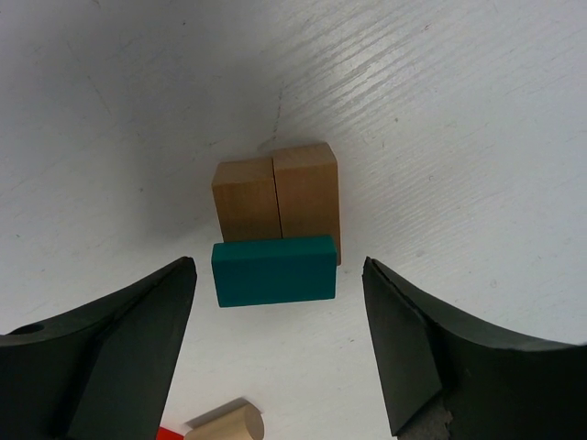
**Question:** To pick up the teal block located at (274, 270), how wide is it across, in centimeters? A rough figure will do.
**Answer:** 3 centimeters or so.

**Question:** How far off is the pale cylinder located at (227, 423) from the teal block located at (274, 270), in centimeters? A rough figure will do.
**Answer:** Roughly 15 centimeters.

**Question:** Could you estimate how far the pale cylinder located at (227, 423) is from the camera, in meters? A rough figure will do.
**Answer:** About 0.23 meters.

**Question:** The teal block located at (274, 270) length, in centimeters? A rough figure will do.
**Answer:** Looks like 5 centimeters.

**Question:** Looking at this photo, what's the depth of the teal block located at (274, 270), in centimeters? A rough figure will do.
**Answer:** It's 15 centimeters away.

